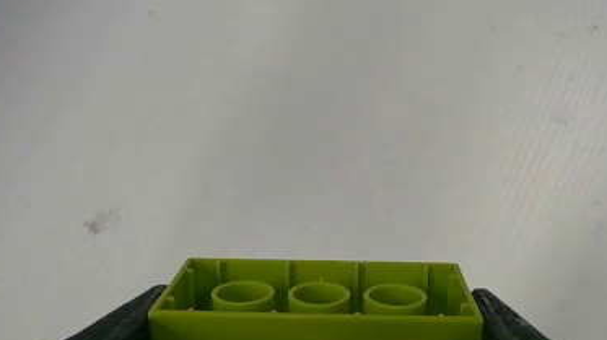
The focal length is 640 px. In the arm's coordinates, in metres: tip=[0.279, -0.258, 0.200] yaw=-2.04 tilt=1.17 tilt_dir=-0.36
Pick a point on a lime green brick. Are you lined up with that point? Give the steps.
Lime green brick: at (310, 327)
Where the gripper would land if lowered straight down: (313, 304)
Error right in the picture ≈ 0.008 m
Error up in the picture ≈ -0.009 m
Picture right, in the arm's axes = (cos(yaw), sin(yaw)) = (cos(-2.04), sin(-2.04)) = (-0.452, -0.892)
Picture up, in the arm's axes = (-sin(yaw), cos(yaw)) = (0.892, -0.452)
Move = error right × picture right + error up × picture up = 0.008 × (-0.452, -0.892) + (-0.009) × (0.892, -0.452) = (-0.012, -0.003) m
Goal = tip + move = (0.279, -0.258) + (-0.012, -0.003) = (0.267, -0.261) m
Distance to move = √((-0.012)² + (-0.003)²) = 0.012 m
Lined up (within 0.02 m)? 0.012 < 0.02, so yes
